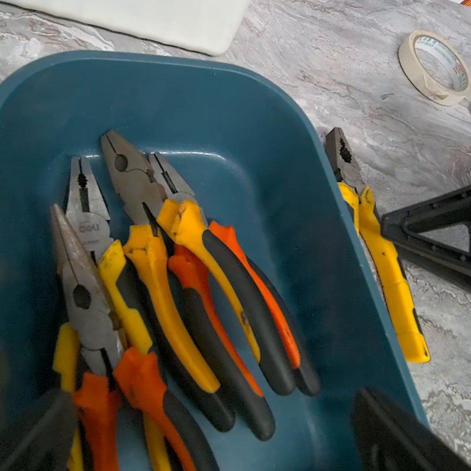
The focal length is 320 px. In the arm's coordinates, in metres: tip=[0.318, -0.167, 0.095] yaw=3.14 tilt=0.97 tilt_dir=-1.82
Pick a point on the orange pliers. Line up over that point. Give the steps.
Orange pliers: pixel (123, 369)
Going straight down, the gripper lands at: (178, 406)
Gap right in the image ≈ -0.024 m
Gap up in the image ≈ 0.013 m
Image right, in the arm's axes = (cos(yaw), sin(yaw)) = (cos(3.14), sin(3.14)) = (-1.000, 0.002)
Image up, in the arm's axes = (-sin(yaw), cos(yaw)) = (-0.002, -1.000)
Move = gap right × image right + gap up × image up = -0.024 × (-1.000, 0.002) + 0.013 × (-0.002, -1.000) = (0.024, -0.013) m
Goal = tip + move = (0.318, -0.167) + (0.024, -0.013) = (0.342, -0.180) m
Length of the move = √(0.024² + (-0.013)²) = 0.027 m
Lined up already (within 0.02 m)? 0.027 ≥ 0.02, so no
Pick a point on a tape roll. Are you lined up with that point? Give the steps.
Tape roll: pixel (440, 89)
Going straight down, the gripper lands at: (178, 406)
Gap right in the image ≈ 0.283 m
Gap up in the image ≈ 0.287 m
Image right, in the arm's axes = (cos(yaw), sin(yaw)) = (cos(3.14), sin(3.14)) = (-1.000, 0.002)
Image up, in the arm's axes = (-sin(yaw), cos(yaw)) = (-0.002, -1.000)
Move = gap right × image right + gap up × image up = 0.283 × (-1.000, 0.002) + 0.287 × (-0.002, -1.000) = (-0.284, -0.286) m
Goal = tip + move = (0.318, -0.167) + (-0.284, -0.286) = (0.034, -0.453) m
Length of the move = √((-0.284)² + (-0.286)²) = 0.403 m
Lined up (within 0.02 m)? 0.403 ≥ 0.02, so no
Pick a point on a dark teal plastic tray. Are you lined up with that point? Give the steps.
Dark teal plastic tray: pixel (203, 111)
Going straight down, the gripper lands at: (178, 406)
Gap right in the image ≈ 0.007 m
Gap up in the image ≈ 0.153 m
Image right, in the arm's axes = (cos(yaw), sin(yaw)) = (cos(3.14), sin(3.14)) = (-1.000, 0.002)
Image up, in the arm's axes = (-sin(yaw), cos(yaw)) = (-0.002, -1.000)
Move = gap right × image right + gap up × image up = 0.007 × (-1.000, 0.002) + 0.153 × (-0.002, -1.000) = (-0.007, -0.153) m
Goal = tip + move = (0.318, -0.167) + (-0.007, -0.153) = (0.311, -0.320) m
Length of the move = √((-0.007)² + (-0.153)²) = 0.153 m
Lined up (within 0.02 m)? 0.153 ≥ 0.02, so no
